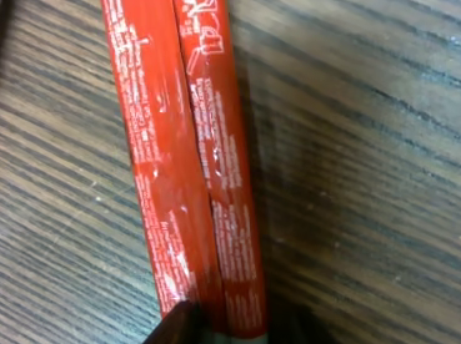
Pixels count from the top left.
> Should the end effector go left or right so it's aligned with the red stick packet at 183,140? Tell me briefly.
Easy: left.
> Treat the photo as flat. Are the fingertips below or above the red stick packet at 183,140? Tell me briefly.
In the photo, the fingertips are below the red stick packet at 183,140.
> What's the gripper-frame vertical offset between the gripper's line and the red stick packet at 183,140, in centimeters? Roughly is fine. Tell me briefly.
Just 4 centimetres up.
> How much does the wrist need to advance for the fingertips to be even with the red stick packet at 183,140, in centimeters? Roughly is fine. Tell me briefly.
Still 1 centimetre.
